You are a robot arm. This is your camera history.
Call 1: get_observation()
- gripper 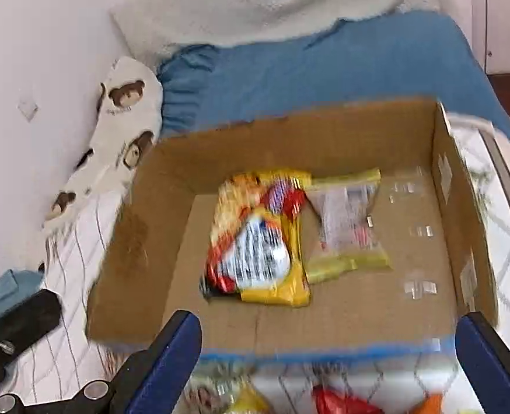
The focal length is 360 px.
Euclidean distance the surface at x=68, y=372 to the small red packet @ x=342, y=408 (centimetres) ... 36.2
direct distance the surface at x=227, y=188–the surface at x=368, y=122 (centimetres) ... 19.4
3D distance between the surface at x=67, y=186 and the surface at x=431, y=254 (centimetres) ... 125.0
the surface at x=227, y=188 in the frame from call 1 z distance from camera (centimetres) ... 45.7
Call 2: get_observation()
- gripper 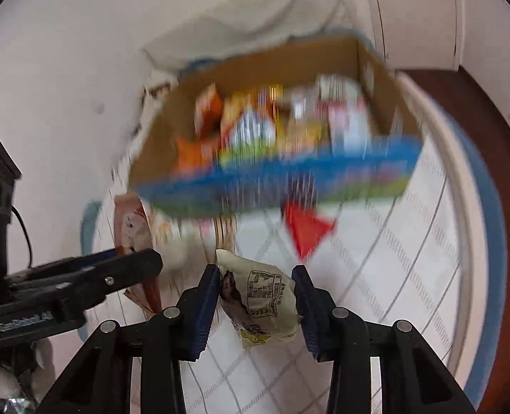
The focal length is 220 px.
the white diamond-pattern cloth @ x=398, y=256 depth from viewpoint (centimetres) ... 20.4
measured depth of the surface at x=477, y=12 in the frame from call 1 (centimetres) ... 115.8
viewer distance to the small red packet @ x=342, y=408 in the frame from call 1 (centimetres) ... 27.2
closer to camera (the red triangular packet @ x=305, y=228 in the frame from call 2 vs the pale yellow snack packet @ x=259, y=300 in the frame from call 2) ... pale yellow snack packet
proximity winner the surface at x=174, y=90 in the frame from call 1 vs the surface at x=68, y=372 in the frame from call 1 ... surface at x=68, y=372 in the frame from call 1
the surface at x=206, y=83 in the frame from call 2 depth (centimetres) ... 36.8
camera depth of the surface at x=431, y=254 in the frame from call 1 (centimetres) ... 32.9
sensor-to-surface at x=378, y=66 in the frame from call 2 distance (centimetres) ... 21.0
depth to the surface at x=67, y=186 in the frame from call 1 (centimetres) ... 120.7
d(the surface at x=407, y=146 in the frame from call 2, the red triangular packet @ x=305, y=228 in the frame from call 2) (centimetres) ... 15.1
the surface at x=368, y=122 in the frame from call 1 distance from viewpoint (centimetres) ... 36.1
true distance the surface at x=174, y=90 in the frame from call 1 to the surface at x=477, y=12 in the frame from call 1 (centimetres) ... 136.5
